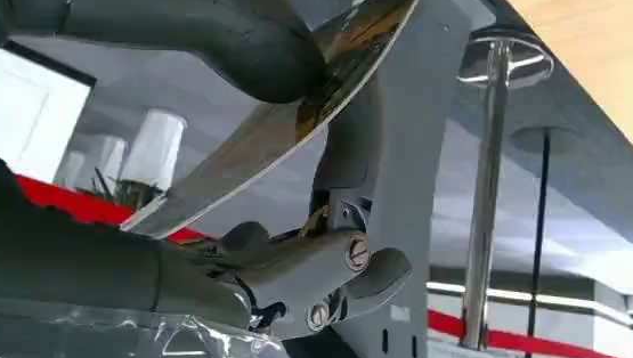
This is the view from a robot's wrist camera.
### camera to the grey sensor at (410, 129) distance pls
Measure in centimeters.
117.0 cm.

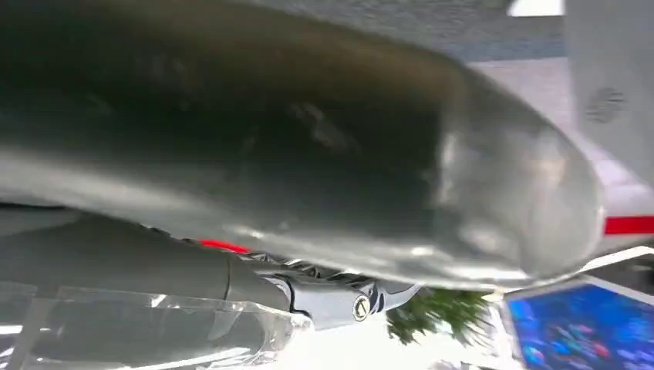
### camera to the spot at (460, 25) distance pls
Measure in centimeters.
117.2 cm.

